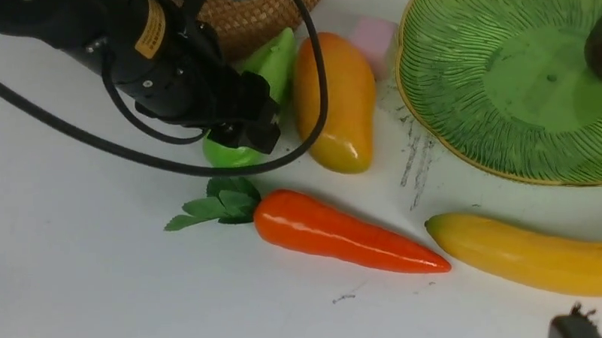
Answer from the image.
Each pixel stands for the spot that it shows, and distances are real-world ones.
(1) What's the length of the vector from pixel (15,192) to pixel (143,34)? Roughly is fine.
Solution: approximately 0.26 meters
(2) Distance, pixel (369,177) to pixel (362,139)? Roughly is fine.
Solution: approximately 0.04 meters
(3) Length of the straight line joining pixel (489,109) and pixel (596,316)? Roughly is fine.
Solution: approximately 0.18 meters
(4) Please report the distance between the lens and pixel (369,177). Roughly is fine.
Solution: approximately 0.53 meters
(5) Find the depth of pixel (15,192). Roughly is fine.
Solution: approximately 0.59 meters
